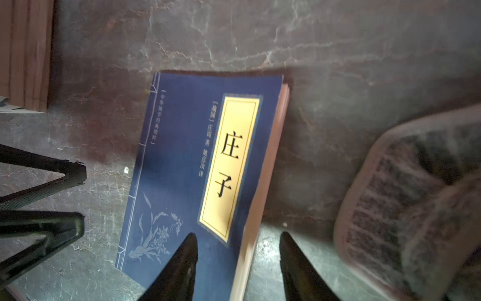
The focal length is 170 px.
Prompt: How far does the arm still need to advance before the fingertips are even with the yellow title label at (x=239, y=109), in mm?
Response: 59 millimetres

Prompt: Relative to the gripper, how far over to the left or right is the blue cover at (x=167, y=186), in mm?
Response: 65 millimetres to the left

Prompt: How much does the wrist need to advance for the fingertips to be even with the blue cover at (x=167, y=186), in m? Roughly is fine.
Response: 0.06 metres

